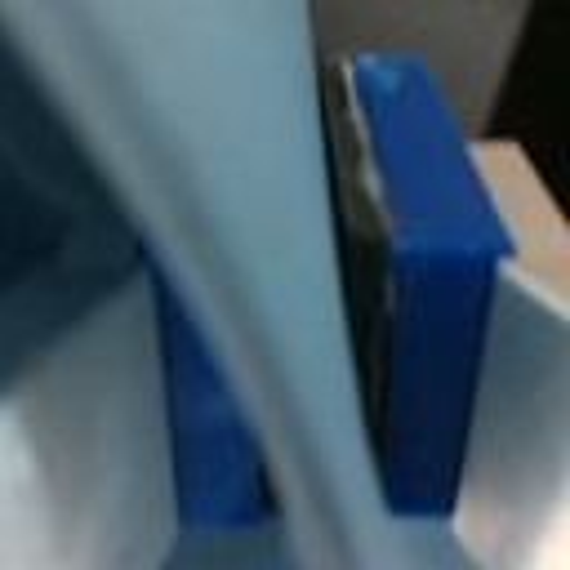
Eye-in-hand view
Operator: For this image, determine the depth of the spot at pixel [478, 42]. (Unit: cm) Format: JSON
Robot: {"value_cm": 57.8}
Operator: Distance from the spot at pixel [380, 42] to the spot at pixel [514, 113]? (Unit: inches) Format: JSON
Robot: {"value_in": 6.5}
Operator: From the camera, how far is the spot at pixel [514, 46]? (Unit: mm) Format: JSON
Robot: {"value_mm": 592}
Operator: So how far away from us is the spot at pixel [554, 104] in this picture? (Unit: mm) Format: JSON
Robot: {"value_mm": 623}
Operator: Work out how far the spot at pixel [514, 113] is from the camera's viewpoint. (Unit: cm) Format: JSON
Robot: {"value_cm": 61.7}
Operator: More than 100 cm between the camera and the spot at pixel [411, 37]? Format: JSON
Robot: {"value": false}
